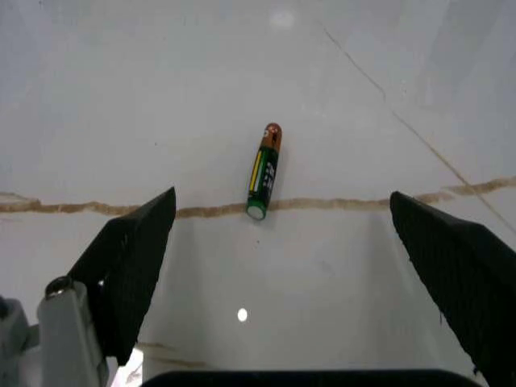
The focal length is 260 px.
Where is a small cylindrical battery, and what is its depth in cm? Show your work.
Location: (264, 172)
Endpoints: (253, 168), (275, 173)
Size in pixels = sqrt((275 - 253)**2 + (173 - 168)**2) = 23 px
Actual size ~ 1.2 cm
Depth = focal length * actual size / size in pixels = 260 * 1.2 / 23 = 13.6 cm
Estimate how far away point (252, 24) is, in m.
0.211
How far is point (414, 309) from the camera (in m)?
0.105
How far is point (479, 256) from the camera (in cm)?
7.4
